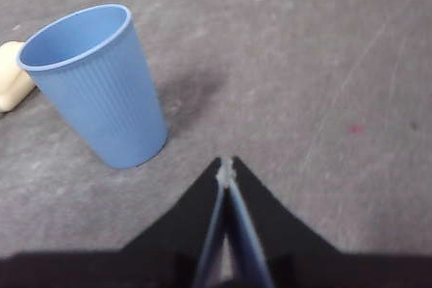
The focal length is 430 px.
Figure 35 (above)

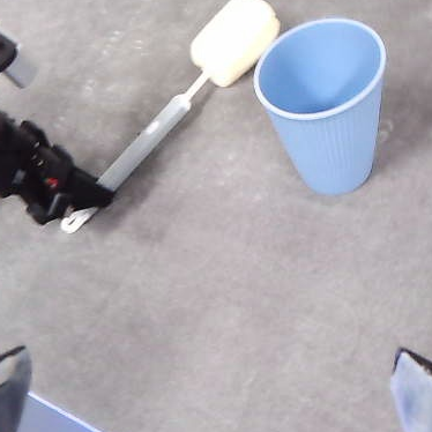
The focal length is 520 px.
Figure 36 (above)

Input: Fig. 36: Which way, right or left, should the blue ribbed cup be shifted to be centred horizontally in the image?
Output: Left.
